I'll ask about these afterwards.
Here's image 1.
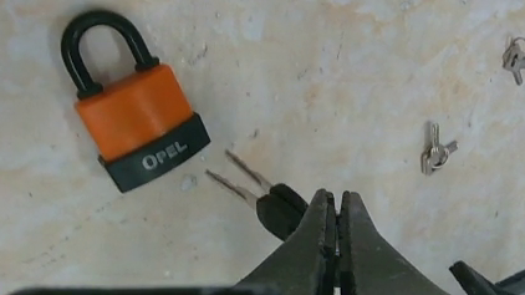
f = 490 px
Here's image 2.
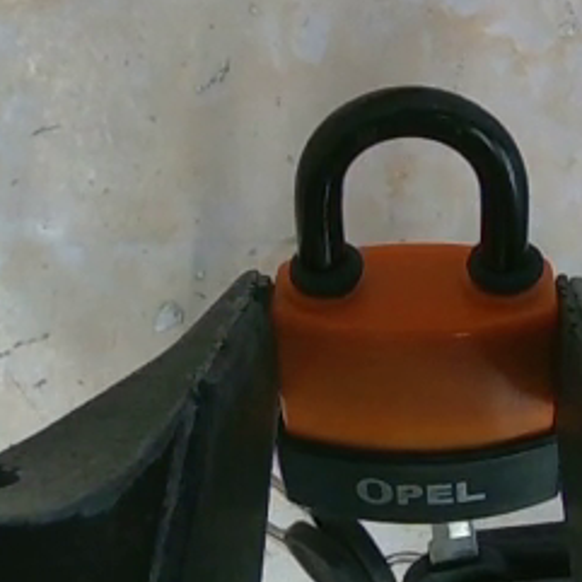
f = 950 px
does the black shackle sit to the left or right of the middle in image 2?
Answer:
right
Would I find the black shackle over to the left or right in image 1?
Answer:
left
